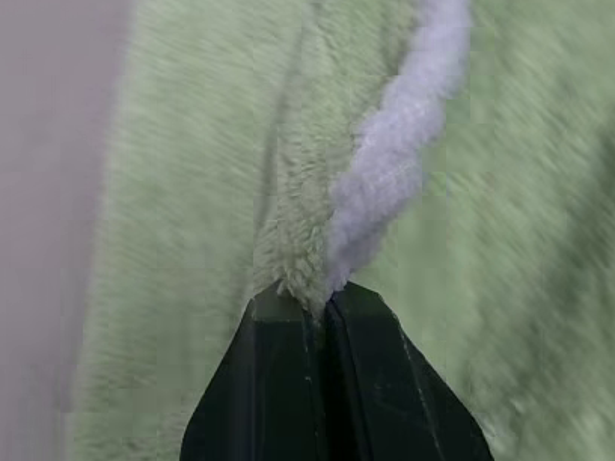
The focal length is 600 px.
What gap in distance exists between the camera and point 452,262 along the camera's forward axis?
0.10 metres

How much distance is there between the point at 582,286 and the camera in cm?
9.8

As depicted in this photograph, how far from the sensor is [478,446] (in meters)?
0.06

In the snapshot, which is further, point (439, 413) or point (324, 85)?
point (324, 85)

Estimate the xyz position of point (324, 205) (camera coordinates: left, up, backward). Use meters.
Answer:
(-0.002, 0.004, -0.092)

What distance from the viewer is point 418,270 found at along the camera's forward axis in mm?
103

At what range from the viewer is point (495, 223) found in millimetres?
104

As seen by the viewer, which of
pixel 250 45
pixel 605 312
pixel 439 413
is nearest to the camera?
pixel 439 413

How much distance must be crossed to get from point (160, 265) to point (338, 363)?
0.203ft

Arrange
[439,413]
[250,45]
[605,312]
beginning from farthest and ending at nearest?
[250,45]
[605,312]
[439,413]

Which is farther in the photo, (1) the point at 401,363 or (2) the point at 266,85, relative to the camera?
(2) the point at 266,85

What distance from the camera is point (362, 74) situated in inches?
4.33

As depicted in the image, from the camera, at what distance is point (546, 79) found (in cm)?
11.3

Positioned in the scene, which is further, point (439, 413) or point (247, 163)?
point (247, 163)

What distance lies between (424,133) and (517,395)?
4.6cm

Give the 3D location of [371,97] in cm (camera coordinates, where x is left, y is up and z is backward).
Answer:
(-1.1, 2.3, -10.7)

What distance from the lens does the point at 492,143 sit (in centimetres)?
10.9

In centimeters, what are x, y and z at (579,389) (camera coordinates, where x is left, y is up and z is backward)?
(-4.1, -2.4, -9.2)

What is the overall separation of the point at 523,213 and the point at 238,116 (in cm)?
6.1

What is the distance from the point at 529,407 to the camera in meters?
0.09

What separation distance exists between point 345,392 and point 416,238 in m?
0.04

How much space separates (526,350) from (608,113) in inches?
1.76
